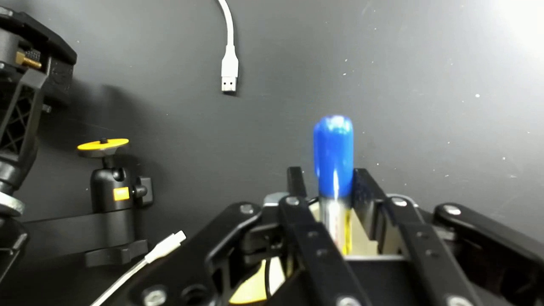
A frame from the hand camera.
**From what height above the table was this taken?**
Approx. 26.7 cm

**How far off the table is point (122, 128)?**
Approx. 0.0 cm

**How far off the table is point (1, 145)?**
Approx. 10.2 cm

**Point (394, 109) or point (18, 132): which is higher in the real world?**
Point (18, 132)

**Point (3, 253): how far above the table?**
Approx. 9.5 cm

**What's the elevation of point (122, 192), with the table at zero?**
Approx. 3.4 cm

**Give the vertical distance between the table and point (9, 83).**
Approx. 8.7 cm

